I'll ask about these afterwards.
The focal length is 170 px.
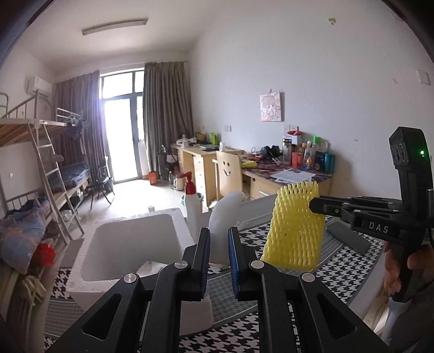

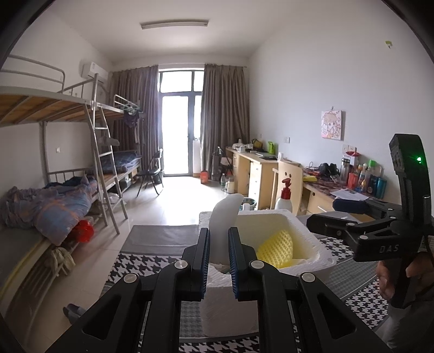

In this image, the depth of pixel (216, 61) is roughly 3.1 m.
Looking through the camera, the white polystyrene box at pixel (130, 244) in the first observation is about 0.3 m away.
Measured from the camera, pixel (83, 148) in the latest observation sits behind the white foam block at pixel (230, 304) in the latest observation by 2.2 m.
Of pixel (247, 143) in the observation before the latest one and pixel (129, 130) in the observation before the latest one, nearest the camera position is pixel (247, 143) in the observation before the latest one.
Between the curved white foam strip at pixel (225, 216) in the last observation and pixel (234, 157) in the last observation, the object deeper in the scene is pixel (234, 157) in the last observation.
